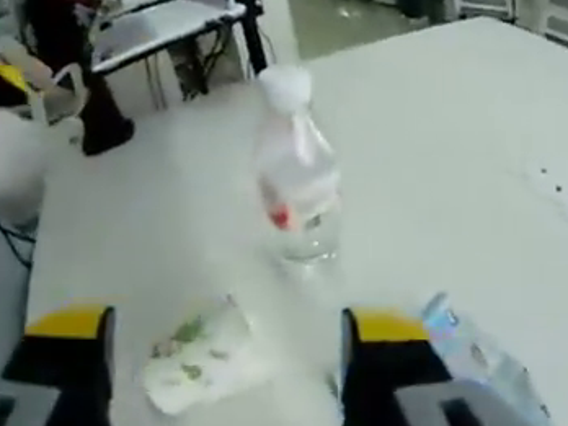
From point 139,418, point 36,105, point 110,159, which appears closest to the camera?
point 139,418

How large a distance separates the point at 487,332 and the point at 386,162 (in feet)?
0.768

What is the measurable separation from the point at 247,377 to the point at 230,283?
115 mm

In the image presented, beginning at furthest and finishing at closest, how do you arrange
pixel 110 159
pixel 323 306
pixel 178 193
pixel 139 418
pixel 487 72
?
pixel 487 72
pixel 110 159
pixel 178 193
pixel 323 306
pixel 139 418

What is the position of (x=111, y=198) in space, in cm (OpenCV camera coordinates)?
(-22.5, -1.5, 41.1)

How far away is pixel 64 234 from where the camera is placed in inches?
14.51

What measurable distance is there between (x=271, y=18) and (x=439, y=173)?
1788mm

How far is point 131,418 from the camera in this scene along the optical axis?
0.703 ft

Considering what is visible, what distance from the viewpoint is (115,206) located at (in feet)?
1.304

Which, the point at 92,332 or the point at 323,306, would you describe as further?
the point at 323,306

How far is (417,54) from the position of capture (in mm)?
612

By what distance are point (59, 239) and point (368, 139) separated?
415 mm

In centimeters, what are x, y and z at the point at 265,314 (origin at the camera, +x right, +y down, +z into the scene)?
(-1.3, 8.5, 27.8)

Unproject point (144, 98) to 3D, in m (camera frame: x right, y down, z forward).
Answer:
(-0.750, -0.615, 1.670)

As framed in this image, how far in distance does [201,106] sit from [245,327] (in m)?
0.454

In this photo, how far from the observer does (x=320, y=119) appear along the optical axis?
0.479 metres

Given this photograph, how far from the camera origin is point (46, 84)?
1179mm

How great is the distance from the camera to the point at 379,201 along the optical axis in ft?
1.151

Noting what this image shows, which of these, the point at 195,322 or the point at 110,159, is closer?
the point at 195,322

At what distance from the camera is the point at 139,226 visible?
14.46 inches

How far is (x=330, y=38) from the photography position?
2.849 metres

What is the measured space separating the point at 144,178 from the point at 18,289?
0.748ft

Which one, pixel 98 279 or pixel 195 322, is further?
pixel 98 279
